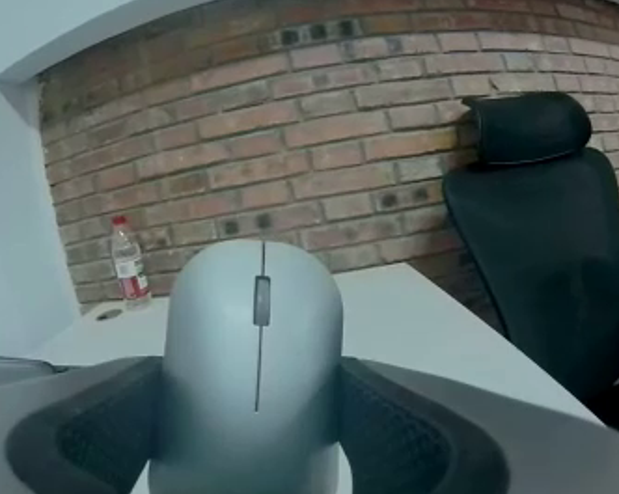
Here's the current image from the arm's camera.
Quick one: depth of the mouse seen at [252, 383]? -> The mouse seen at [252, 383] sits about 8.0 cm away.
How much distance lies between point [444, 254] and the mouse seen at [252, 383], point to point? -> Roughly 69.1 cm.
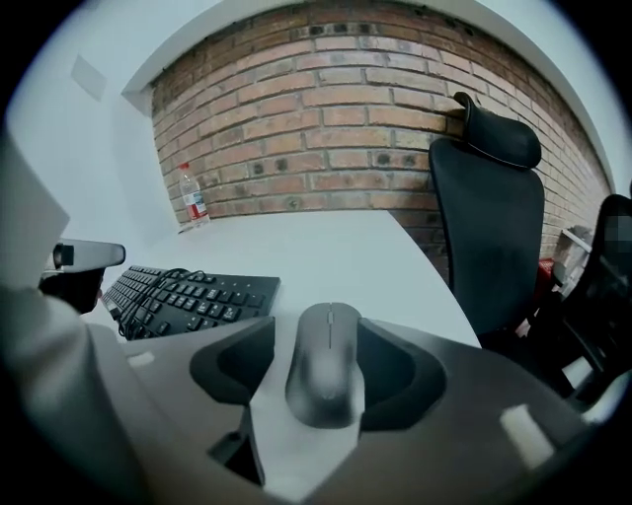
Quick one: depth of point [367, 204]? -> Point [367, 204] sits about 42.7 cm away.
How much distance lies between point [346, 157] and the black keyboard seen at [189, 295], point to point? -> Roughly 45.0 cm.
